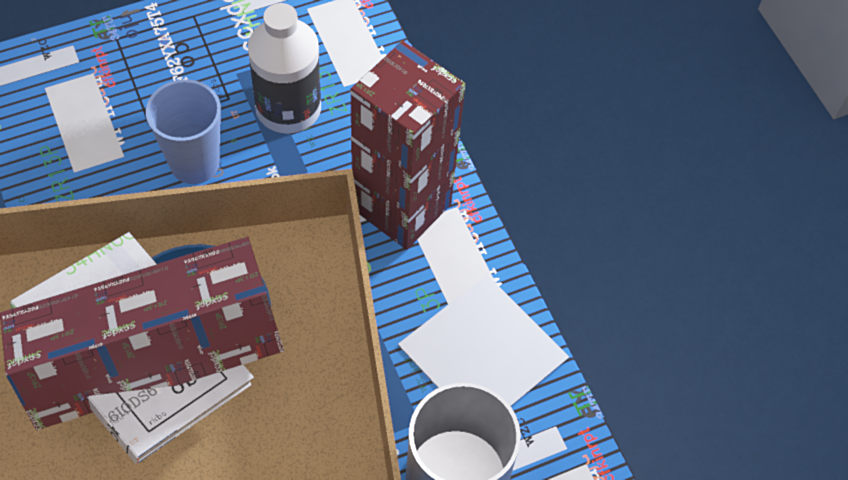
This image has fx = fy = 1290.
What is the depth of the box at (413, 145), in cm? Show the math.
Real size ≈ 9.5 cm
Edge pixels: (351, 138), (457, 151)
Apparent size = √((457 - 351)² + (151 - 138)²) = 107 px
Depth = focal length × real size / apparent size = 1290 × 9.5 / 107 = 114.5 cm
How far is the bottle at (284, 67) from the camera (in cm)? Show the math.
Real size ≈ 6.2 cm
Edge pixels: (251, 69), (318, 66)
Apparent size = √((318 - 251)² + (69 - 66)²) = 67 px
Depth = focal length × real size / apparent size = 1290 × 6.2 / 67 = 119.4 cm
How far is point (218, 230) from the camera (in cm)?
121.1
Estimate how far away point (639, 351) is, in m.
2.194
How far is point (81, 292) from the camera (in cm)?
106.7
